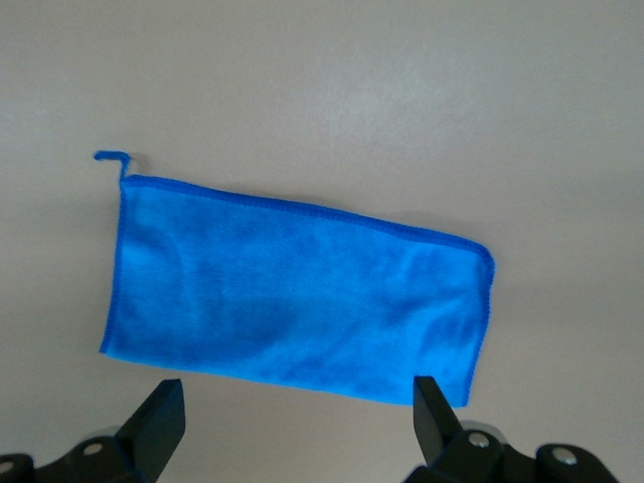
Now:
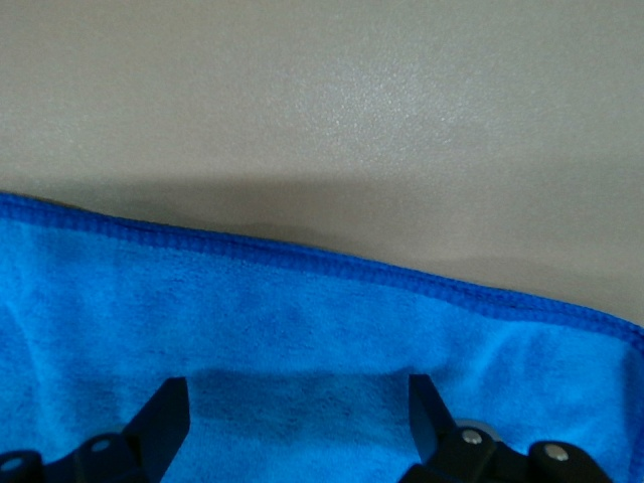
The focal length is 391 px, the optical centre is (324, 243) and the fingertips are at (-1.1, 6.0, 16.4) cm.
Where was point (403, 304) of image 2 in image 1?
[365, 234]
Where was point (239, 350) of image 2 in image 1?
[284, 258]
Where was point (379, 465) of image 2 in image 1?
[354, 320]
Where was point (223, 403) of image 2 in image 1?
[275, 286]
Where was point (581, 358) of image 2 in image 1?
[456, 263]
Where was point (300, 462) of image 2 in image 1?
[314, 319]
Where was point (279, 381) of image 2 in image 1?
[303, 274]
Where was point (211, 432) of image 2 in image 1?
[268, 302]
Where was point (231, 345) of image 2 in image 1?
[280, 255]
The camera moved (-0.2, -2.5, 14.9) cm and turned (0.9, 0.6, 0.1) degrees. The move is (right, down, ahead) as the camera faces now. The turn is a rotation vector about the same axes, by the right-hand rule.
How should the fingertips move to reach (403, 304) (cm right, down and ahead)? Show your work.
In image 1: (365, 234)
Lens distortion: small
Without the rotation = (365, 234) rotated by (-0.9, -0.6, -0.1) degrees = (361, 240)
Disparity in y = 240 - 304 = -64 px
Pixels from centre = 240 - 243 = -3 px
Depth = (focal length * move down - pixels from centre * move ahead) / disparity = (391 * (-2.5) - (-3) * 14.9) / (-64) = (-977.5 - (-44.7)) / (-64) = -932.8 / (-64) = 14.6 cm
Right of the camera = (x - centre x) * depth / focal length = (403 - 324) * 14.6 / 391 = 2.9 cm
Down from the camera = (y - centre y) * depth / focal length = (304 - 243) * 14.6 / 391 = 2.3 cm
From the fingertips = (right, down, depth) - fingertips = (2.9, 2.3, 14.6) - (-1.1, 6.0, 16.4) = (4.0, -3.7, -1.8) cm
Would closing now pinch that exact spot? no
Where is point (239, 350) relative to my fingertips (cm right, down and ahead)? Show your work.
In image 1: (284, 258)
Lens distortion: small
Without the rotation = (284, 258) rotated by (-0.9, -0.6, -0.1) degrees = (280, 264)
Disparity in y = 264 - 350 = -86 px
Pixels from centre = 264 - 243 = 21 px
Depth = (focal length * move down - pixels from centre * move ahead) / disparity = (391 * (-2.5) - 21 * 14.9) / (-86) = (-977.5 - 312.9) / (-86) = -1290.4 / (-86) = 15.0 cm
Right of the camera = (x - centre x) * depth / focal length = (239 - 324) * 15.0 / 391 = -3.3 cm
Down from the camera = (y - centre y) * depth / focal length = (350 - 243) * 15.0 / 391 = 4.1 cm
From the fingertips = (right, down, depth) - fingertips = (-3.3, 4.1, 15.0) - (-1.1, 6.0, 16.4) = (-2.2, -1.9, -1.4) cm
Would closing now pinch that exact spot? no
